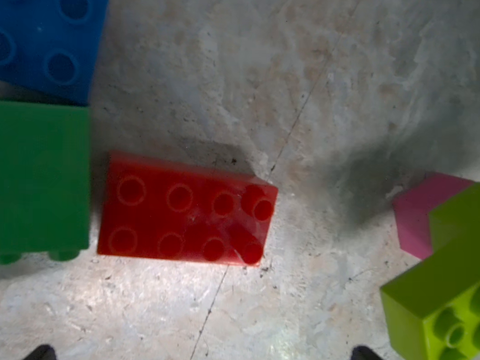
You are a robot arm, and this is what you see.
Input: Edge to edge, how wide is the loose red brick seen at (x=186, y=215), in centimetres?
Output: 3.2 cm
Input: Could you tell me how long the loose red brick seen at (x=186, y=215) is in the real world, in centimetres?
Output: 6.2 cm
Input: What is the true 3D distance from the blue brick seen at (x=39, y=25) to the loose red brick seen at (x=186, y=215), in centimetres?
Output: 6.9 cm
Input: ok so the loose red brick seen at (x=186, y=215) and the blue brick seen at (x=39, y=25), which one is further away from the camera in this shot
Output: the loose red brick
Input: Find the distance between the green brick seen at (x=21, y=176) and the camera. Measure in centimetres.
Output: 8.1 cm
